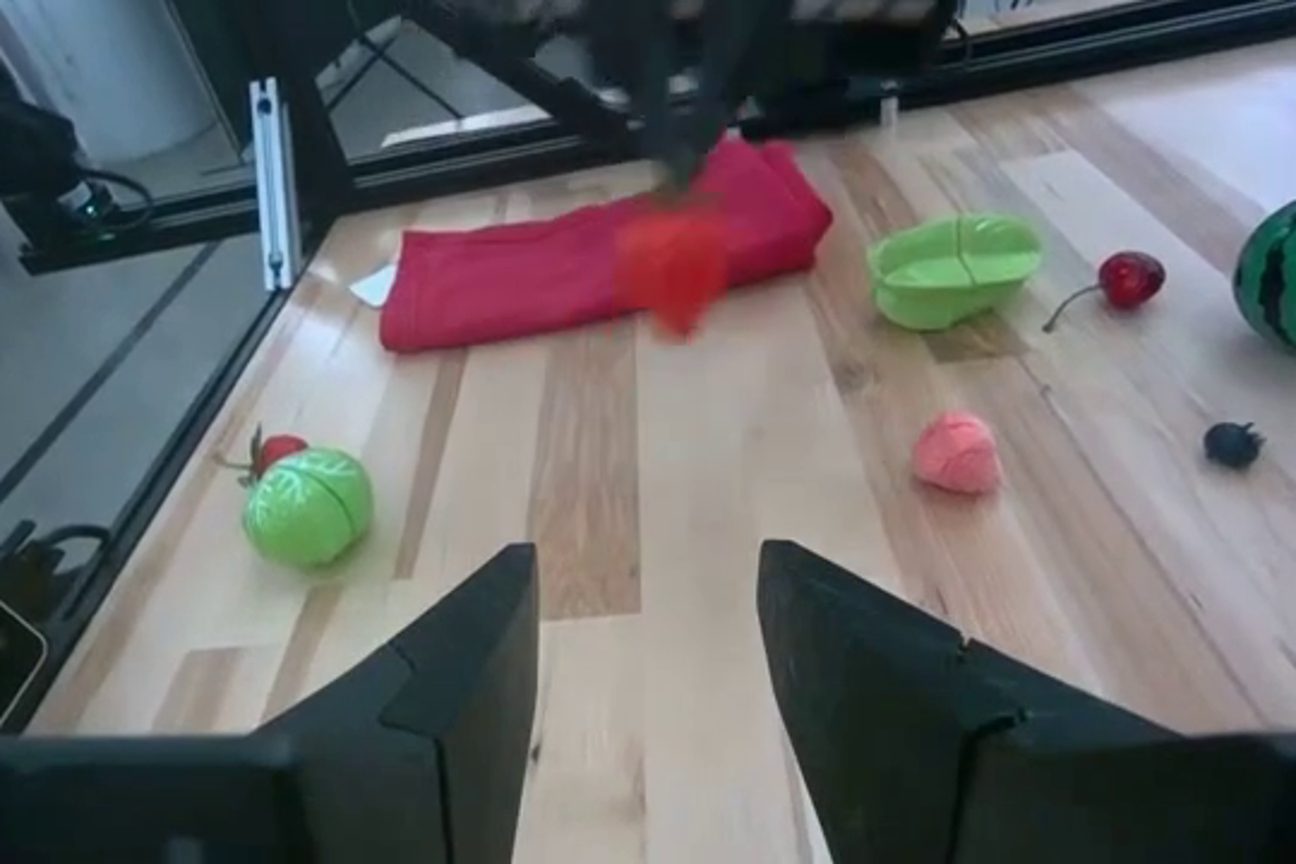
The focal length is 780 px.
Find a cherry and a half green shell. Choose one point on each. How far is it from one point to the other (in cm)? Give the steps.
Cherry: at (1117, 282), depth ≈ 33.3 cm
Half green shell: at (951, 265), depth ≈ 33.5 cm
Gap in the image plane ≈ 7.2 cm
Depth gap = 33.5 - 33.3 = 0.2 cm
Total distance = √(gap in the image plane² + depth gap²) = √(7.2² + 0.2²) = 7.2 cm
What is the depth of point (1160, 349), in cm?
31.5
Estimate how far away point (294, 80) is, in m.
0.546
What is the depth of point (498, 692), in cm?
7.5
